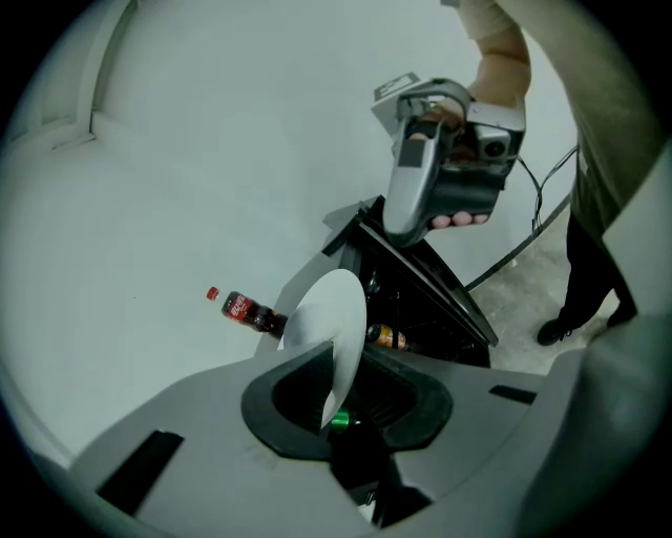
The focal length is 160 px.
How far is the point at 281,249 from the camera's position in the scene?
1.920 ft

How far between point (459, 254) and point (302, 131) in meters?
0.864

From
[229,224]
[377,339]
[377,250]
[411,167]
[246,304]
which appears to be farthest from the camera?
[229,224]

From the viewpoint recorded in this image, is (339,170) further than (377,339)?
Yes

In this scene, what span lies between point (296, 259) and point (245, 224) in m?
0.240

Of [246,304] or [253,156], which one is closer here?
[246,304]

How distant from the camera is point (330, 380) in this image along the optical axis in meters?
0.094

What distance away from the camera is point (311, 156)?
0.463 m

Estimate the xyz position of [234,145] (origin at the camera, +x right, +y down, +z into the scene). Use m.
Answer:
(-0.366, -0.431, 0.413)

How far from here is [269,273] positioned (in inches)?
19.52

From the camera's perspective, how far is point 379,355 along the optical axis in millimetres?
80

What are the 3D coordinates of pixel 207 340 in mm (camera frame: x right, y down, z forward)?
(-295, 164, 276)

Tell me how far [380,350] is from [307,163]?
0.579 meters

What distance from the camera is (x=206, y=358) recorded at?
0.254 metres

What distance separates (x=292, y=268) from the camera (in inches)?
22.19

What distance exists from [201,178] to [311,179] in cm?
45.5

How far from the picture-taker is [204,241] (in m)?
0.405
